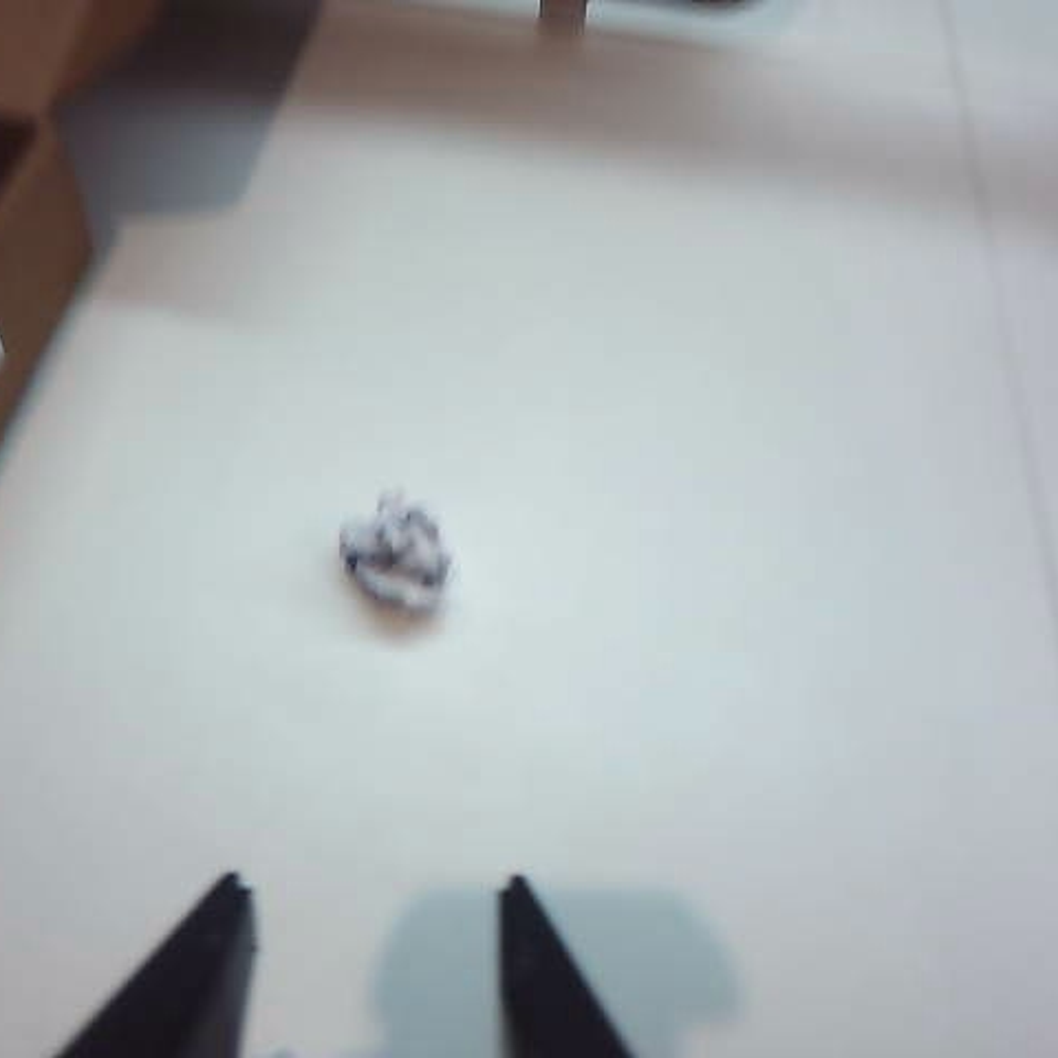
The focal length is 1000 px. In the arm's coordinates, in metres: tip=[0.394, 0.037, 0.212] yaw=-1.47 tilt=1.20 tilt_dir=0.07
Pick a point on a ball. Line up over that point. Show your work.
Ball: pixel (393, 554)
Going straight down, the gripper lands: below the image
Error right in the image ≈ -0.007 m
Error up in the image ≈ 0.148 m
Image right, in the arm's axes = (cos(yaw), sin(yaw)) = (cos(-1.47), sin(-1.47)) = (0.101, -0.995)
Image up, in the arm's axes = (-sin(yaw), cos(yaw)) = (0.995, 0.101)
Move = error right · image right + error up · image up = -0.007 · (0.101, -0.995) + 0.148 · (0.995, 0.101) = (0.147, 0.022) m
New position = tip + move = (0.394, 0.037) + (0.147, 0.022) = (0.541, 0.059) m
Length of the move = √(0.147² + 0.022²) = 0.149 m
Lined up already (within 0.02 m)? 0.149 ≥ 0.02, so no
